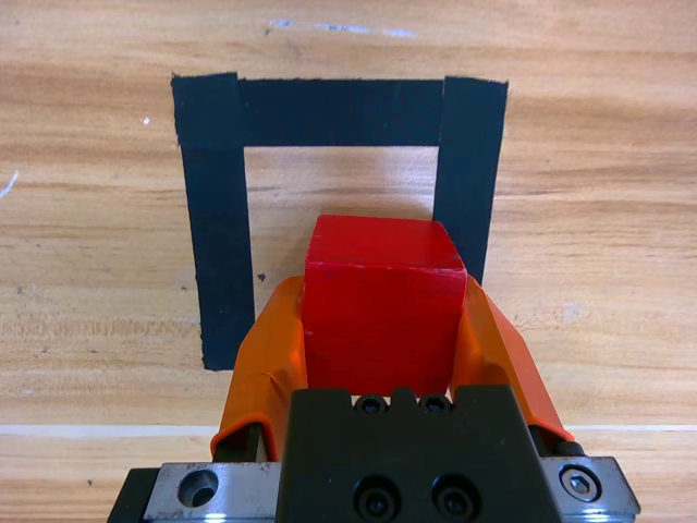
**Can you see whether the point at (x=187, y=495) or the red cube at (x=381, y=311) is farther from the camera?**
red cube at (x=381, y=311)

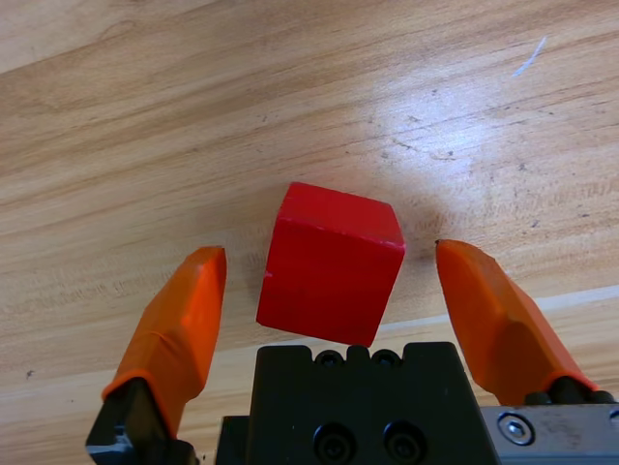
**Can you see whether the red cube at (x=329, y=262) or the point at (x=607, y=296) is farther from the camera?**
point at (x=607, y=296)

